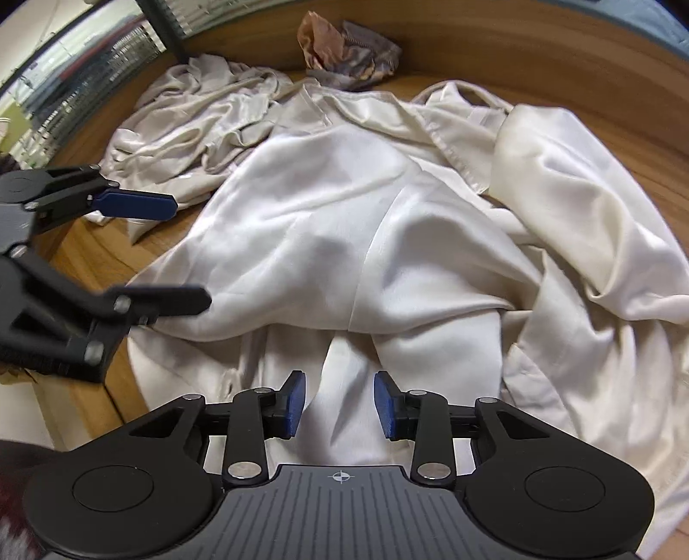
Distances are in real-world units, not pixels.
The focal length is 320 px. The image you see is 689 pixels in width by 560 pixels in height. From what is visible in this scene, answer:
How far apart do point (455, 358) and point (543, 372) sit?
5.2 centimetres

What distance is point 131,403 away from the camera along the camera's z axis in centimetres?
24.5

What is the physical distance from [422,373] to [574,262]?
11.1cm

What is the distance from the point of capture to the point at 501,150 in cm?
20.5

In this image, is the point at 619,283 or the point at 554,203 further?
the point at 554,203

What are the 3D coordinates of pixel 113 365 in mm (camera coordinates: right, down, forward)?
(-247, 72, 273)

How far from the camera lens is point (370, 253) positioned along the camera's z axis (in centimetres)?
16.5

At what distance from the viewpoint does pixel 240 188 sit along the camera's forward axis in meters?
0.224

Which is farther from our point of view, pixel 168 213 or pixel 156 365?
pixel 156 365

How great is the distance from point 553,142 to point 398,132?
150 mm

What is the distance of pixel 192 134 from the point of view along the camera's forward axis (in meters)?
0.380

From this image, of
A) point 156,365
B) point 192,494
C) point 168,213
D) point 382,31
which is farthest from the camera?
point 382,31

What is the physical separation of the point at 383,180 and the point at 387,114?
16.5cm

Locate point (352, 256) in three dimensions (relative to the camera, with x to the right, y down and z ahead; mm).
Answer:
(4, -21, 166)

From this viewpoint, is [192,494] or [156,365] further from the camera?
[156,365]

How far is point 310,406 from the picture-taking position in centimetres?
16.3

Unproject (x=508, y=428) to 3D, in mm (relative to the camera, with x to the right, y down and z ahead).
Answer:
(44, 35, 72)

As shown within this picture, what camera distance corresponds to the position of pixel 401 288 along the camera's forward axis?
0.541 ft

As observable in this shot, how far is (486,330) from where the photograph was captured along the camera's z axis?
157 mm

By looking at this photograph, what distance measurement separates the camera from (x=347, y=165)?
20.7cm

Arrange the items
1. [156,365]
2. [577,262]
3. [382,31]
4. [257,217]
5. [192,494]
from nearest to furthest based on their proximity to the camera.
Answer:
1. [192,494]
2. [577,262]
3. [257,217]
4. [156,365]
5. [382,31]

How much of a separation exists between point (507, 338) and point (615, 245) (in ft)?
0.296

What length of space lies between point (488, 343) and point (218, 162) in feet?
1.197
